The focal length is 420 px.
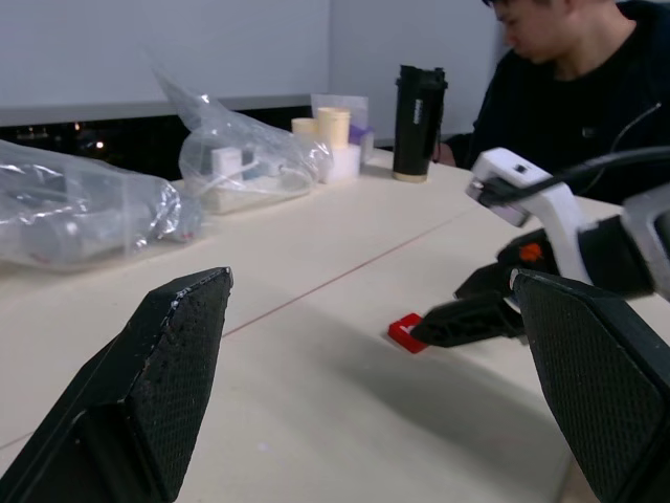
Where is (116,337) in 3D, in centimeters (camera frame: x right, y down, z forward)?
(-3.5, 1.4, 6.5)

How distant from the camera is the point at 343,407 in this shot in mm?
259

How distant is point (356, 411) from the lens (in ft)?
0.84

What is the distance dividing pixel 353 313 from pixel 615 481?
290 mm

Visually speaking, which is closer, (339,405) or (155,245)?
(339,405)

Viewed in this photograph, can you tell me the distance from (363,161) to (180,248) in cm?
46.8

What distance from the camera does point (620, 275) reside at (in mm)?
206

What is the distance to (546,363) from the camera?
8.7 centimetres

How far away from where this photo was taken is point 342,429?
0.24 metres

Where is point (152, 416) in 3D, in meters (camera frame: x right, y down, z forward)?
(-0.028, 0.025, 0.062)

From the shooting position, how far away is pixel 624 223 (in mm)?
201

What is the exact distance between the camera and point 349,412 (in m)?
0.26

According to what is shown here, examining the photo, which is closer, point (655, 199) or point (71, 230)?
point (655, 199)

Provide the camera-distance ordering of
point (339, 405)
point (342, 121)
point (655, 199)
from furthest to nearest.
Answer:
1. point (342, 121)
2. point (339, 405)
3. point (655, 199)

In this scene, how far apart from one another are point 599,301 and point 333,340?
0.26m

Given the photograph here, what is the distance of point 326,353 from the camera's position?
303 millimetres

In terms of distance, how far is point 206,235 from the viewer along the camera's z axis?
48.6 centimetres

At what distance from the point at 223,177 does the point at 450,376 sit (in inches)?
15.02

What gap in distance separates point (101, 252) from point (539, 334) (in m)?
0.40

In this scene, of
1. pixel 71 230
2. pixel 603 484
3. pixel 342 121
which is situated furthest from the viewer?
pixel 342 121

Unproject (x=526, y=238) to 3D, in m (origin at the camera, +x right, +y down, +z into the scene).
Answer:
(0.111, -0.008, 0.240)

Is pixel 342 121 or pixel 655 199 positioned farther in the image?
pixel 342 121

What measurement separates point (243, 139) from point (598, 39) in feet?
2.40
